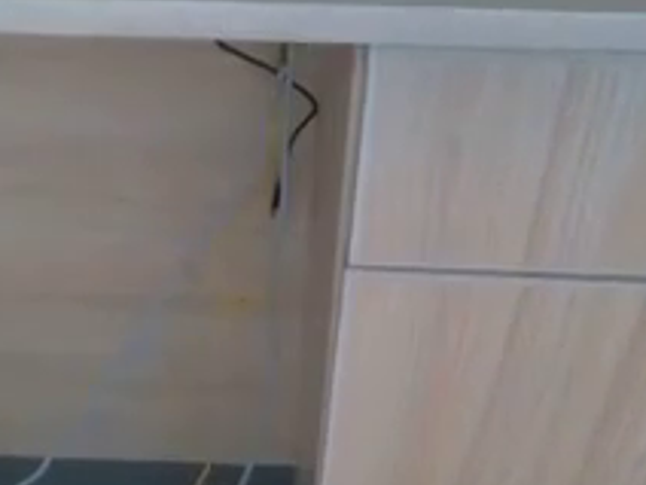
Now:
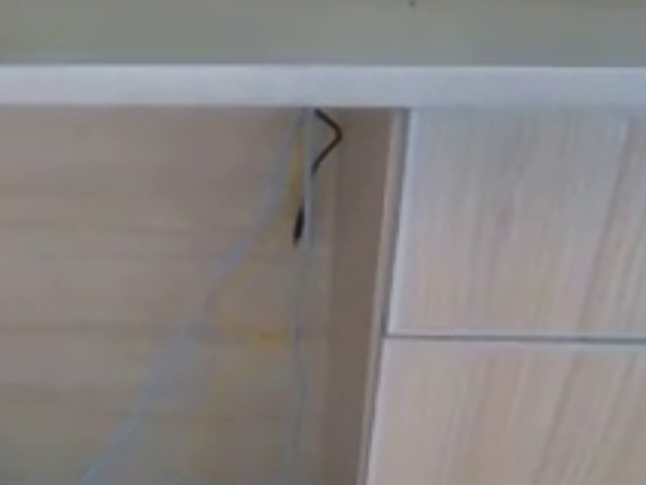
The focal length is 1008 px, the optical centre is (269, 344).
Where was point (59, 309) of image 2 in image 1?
[41, 275]
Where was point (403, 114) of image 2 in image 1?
[363, 51]
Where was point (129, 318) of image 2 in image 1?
[108, 286]
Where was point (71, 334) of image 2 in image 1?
[52, 300]
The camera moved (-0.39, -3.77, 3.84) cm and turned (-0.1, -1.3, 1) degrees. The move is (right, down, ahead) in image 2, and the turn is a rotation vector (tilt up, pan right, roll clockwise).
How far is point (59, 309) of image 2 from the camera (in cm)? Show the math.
In image 1: (41, 275)
Lens distortion: small
Corrected for the turn = (41, 275) rotated by (0.1, 1.3, -1) degrees = (64, 277)
Shift in y = 277 - 309 = -32 px
Pixels from centre = 277 - 344 = -67 px
Depth = (focal length × move down - pixels from centre × move ahead) / shift = (1008 × (-3.77) - (-67) × 3.84) / (-32) = (-3800.16 - (-257.28)) / (-32) = -3542.88 / (-32) = 110.7 cm
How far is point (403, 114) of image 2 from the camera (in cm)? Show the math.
In image 1: (363, 51)
Lens distortion: small
Corrected for the turn = (363, 51) rotated by (0.1, 1.3, -1) degrees = (381, 47)
Shift in y = 47 - 114 = -67 px
Pixels from centre = 47 - 344 = -297 px
Depth = (focal length × move down - pixels from centre × move ahead) / shift = (1008 × (-3.77) - (-297) × 3.84) / (-67) = (-3800.16 - (-1140.48)) / (-67) = -2659.68 / (-67) = 39.7 cm
